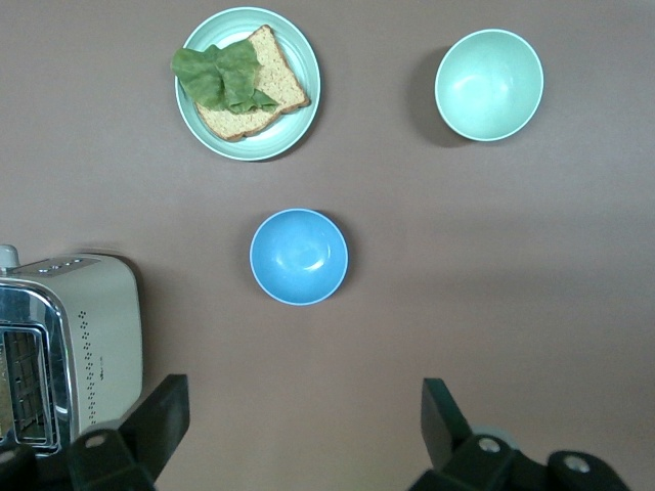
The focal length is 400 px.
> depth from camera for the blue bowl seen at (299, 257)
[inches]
Depth: 23.1 in.
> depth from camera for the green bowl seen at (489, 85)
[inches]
Depth: 21.2 in.
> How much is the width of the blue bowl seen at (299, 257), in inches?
About 5.4 in across.
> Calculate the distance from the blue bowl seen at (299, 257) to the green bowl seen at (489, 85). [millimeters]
Estimated: 357 mm.
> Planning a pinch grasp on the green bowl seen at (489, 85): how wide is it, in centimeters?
About 13.5 cm across.
